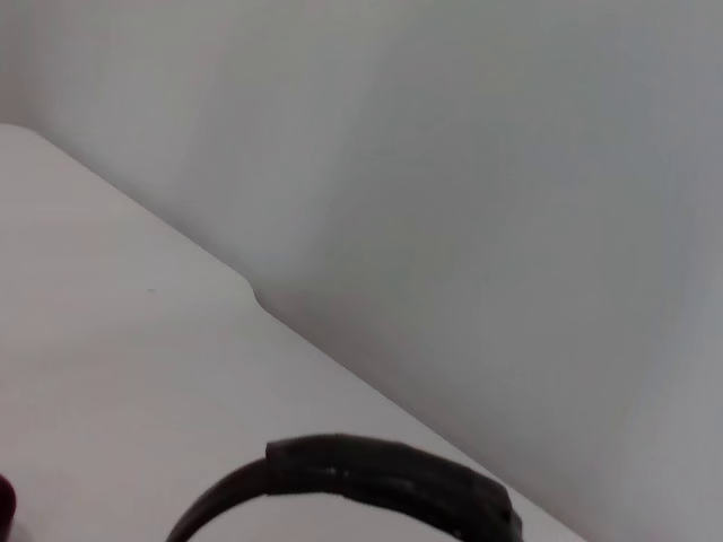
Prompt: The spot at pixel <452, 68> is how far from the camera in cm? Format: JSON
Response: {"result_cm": 48}

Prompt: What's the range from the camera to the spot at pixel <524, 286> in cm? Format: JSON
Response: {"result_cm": 46}

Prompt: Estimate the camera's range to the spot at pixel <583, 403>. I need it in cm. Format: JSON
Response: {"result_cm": 44}

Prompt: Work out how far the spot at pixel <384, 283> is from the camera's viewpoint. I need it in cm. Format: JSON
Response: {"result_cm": 53}

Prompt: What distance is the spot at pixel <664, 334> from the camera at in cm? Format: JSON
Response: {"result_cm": 41}

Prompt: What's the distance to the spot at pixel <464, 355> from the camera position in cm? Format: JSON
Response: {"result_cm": 49}

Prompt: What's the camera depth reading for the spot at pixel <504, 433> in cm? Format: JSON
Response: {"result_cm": 48}

